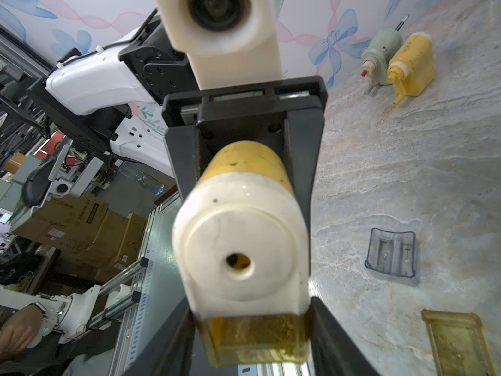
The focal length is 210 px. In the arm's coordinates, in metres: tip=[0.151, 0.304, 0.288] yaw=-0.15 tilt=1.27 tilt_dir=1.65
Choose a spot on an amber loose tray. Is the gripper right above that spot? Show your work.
Amber loose tray: at (456, 341)
Spot straight below the gripper: (256, 307)
Error right in the picture ≈ 0.079 m
Error up in the picture ≈ 0.016 m, after correcting for the viewing angle (in raw pixels, the point is below the landing spot)
Picture right, in the arm's axes = (cos(yaw), sin(yaw)) = (cos(-0.15), sin(-0.15)) = (0.989, -0.149)
Picture up, in the arm's axes = (-sin(yaw), cos(yaw)) = (0.149, 0.989)
Move = error right * picture right + error up * picture up = 0.079 * (0.989, -0.149) + 0.016 * (0.149, 0.989) = (0.081, 0.004) m
Goal = tip + move = (0.151, 0.304) + (0.081, 0.004) = (0.232, 0.308) m
Distance to move = sqrt(0.081^2 + 0.004^2) = 0.081 m
Lined up (within 0.02 m)? 0.081 >= 0.02, so no
